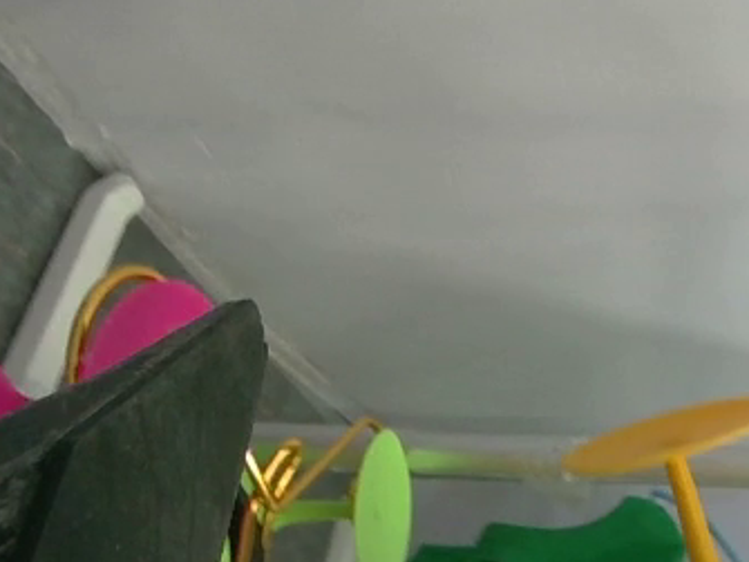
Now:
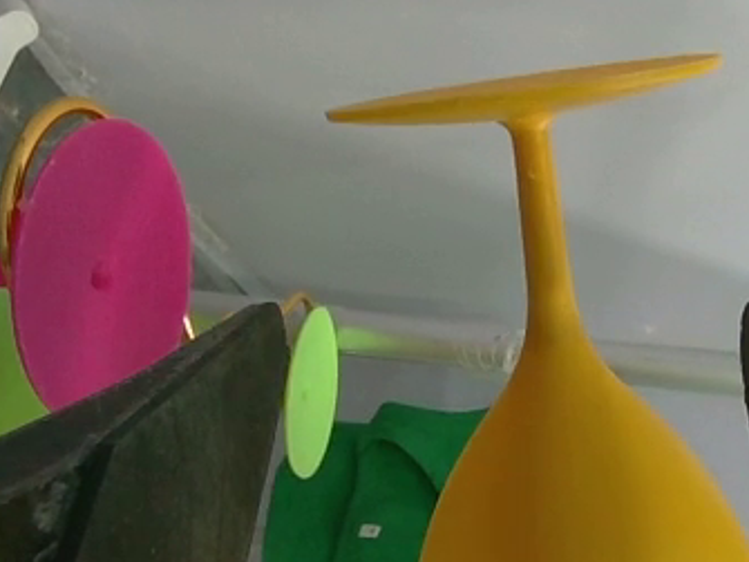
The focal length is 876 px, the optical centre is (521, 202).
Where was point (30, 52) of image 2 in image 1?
[139, 219]
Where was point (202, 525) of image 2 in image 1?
on the gripper
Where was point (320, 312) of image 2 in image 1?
[387, 434]
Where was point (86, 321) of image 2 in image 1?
hidden
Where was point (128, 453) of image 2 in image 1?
on the gripper
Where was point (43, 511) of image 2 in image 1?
on the gripper
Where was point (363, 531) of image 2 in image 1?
out of view
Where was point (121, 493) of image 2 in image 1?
on the gripper
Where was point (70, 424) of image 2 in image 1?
on the gripper
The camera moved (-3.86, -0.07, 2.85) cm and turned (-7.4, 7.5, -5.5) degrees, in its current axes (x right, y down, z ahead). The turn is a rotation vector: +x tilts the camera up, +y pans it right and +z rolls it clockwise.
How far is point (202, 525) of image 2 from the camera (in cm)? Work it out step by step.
Match in image 1: it moves with the camera, so can't triangulate
Depth ≈ 10.5 cm
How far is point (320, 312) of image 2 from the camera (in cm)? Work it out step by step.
Match in image 1: (387, 434)
Lens distortion: small
With the camera's turn undone = (387, 434) rotated by (7.4, -7.5, 5.5) degrees = (255, 302)
Shift in x = 255 − 320 = -65 px
Pixels from centre = 255 − 521 = -266 px
Depth = (focal length × move right − pixels from centre × move ahead) / shift = (876 × (-3.86) − (-266) × 2.85) / (-65) = (-3381.36 − (-758.1)) / (-65) = -2623.26 / (-65) = 40.4 cm
